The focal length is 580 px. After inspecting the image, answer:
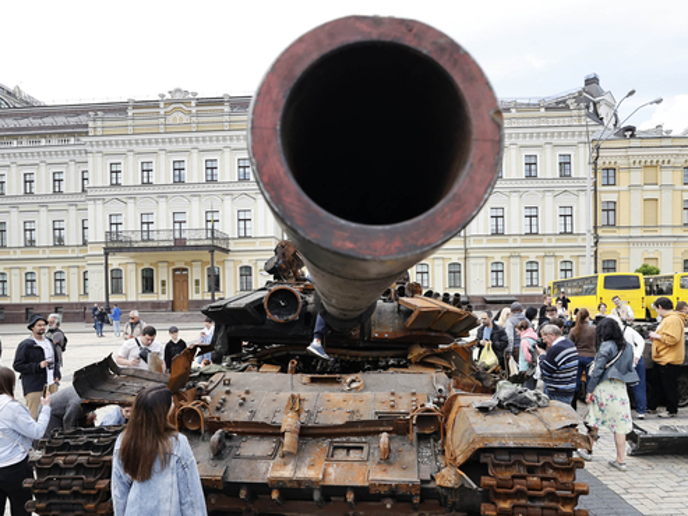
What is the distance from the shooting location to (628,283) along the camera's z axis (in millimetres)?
22939

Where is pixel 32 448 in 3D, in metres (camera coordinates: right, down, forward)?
(-2.44, 1.49, 4.58)

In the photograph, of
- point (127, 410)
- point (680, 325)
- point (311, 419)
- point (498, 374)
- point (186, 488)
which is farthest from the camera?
point (680, 325)

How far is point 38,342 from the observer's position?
8.09 m

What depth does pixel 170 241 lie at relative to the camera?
36.7 m

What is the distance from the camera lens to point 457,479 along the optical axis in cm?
317

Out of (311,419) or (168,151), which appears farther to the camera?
(168,151)

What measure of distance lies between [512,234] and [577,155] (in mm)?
6389

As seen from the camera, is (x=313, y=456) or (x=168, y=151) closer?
(x=313, y=456)

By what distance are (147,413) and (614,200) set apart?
40505mm

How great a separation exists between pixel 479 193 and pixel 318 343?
3.10m

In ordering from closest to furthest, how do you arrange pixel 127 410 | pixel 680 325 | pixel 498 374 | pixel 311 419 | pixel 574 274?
pixel 311 419 → pixel 127 410 → pixel 498 374 → pixel 680 325 → pixel 574 274

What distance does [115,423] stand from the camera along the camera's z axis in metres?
4.76

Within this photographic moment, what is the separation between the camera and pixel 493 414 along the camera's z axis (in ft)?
11.0

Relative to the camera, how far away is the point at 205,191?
123 feet

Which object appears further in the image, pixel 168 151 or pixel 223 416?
pixel 168 151

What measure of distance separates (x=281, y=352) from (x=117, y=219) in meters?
35.7

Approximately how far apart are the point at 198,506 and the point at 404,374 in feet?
5.95

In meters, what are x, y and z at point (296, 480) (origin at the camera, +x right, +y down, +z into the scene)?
(-0.26, 1.21, 3.17)

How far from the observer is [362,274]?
1889 millimetres

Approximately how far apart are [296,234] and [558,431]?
7.01ft

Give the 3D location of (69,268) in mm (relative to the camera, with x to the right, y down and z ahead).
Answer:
(-18094, 685, 38524)

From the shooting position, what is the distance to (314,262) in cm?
195
